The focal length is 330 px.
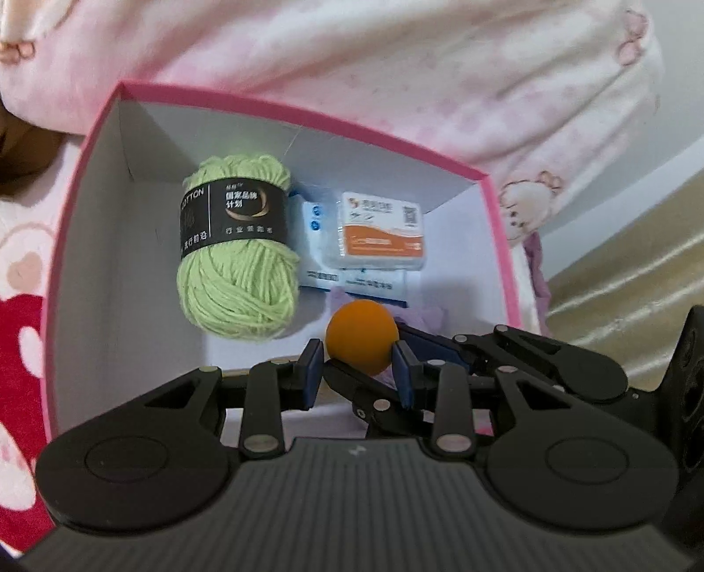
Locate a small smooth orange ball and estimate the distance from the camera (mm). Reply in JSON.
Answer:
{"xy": [361, 336], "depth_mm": 151}

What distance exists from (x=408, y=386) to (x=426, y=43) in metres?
0.209

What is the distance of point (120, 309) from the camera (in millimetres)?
181

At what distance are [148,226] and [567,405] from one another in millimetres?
257

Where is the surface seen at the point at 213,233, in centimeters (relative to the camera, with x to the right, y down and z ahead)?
(-7.9, -2.3, 16.7)

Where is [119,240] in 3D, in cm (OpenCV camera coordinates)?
(-16.8, -2.5, 18.7)

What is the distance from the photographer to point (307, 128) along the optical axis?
18.8 cm

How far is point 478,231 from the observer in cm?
26.0

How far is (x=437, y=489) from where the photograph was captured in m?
0.048

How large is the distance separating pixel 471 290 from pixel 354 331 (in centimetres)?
14.6

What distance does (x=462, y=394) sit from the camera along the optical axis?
0.081m

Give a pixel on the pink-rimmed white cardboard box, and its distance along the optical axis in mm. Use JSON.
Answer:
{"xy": [80, 211], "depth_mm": 111}

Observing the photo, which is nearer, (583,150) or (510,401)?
(510,401)

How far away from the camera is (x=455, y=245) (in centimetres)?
28.2

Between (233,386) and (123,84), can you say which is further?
(123,84)

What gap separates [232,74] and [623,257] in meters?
0.716

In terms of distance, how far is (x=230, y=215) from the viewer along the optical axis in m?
0.172

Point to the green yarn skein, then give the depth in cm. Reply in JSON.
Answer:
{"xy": [236, 255], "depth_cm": 16.6}

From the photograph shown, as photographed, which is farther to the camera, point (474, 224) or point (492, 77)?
point (474, 224)

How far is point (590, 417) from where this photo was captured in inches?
2.34
